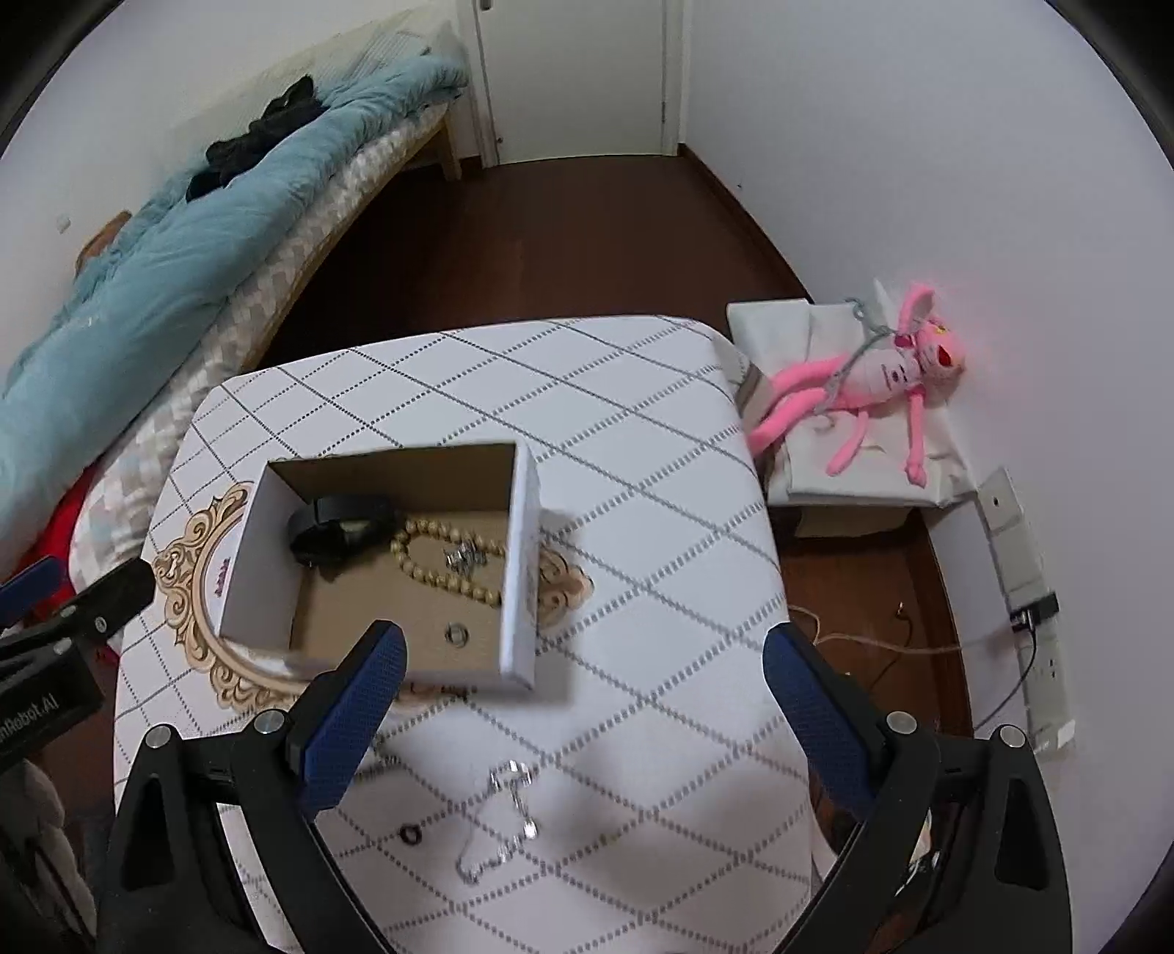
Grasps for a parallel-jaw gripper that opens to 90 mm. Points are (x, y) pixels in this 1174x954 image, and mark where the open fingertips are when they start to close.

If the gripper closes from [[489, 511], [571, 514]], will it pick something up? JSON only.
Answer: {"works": true}

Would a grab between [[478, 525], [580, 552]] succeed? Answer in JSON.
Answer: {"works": true}

